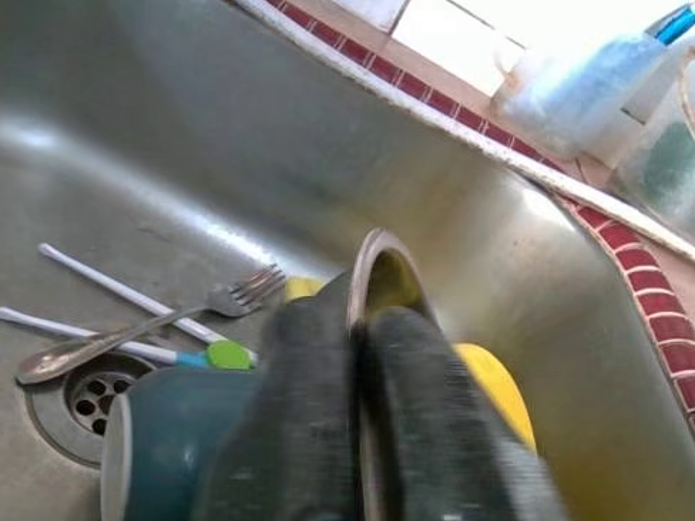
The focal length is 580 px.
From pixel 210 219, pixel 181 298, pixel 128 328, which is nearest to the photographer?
pixel 128 328

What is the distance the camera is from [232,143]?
351 mm

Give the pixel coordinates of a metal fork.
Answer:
[145,330]

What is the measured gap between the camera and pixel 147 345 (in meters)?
0.299

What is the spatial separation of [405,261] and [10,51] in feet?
0.949

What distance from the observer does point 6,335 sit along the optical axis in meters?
0.269

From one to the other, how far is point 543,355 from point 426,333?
24.9 centimetres

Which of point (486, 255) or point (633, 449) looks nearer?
point (633, 449)

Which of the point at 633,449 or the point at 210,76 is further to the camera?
the point at 210,76

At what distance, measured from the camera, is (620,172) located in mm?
336

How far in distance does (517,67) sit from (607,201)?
0.098 m

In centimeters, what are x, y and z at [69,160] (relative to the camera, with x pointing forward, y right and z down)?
(35.3, -17.7, -6.4)

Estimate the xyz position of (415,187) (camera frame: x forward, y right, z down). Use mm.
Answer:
(349, 40, -44)

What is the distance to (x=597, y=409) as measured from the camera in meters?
0.257

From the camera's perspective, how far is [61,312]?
0.968 feet

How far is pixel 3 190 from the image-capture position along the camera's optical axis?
33.0 centimetres

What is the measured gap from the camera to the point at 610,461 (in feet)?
0.770

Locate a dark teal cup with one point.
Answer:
(158, 461)

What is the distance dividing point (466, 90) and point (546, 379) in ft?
0.624
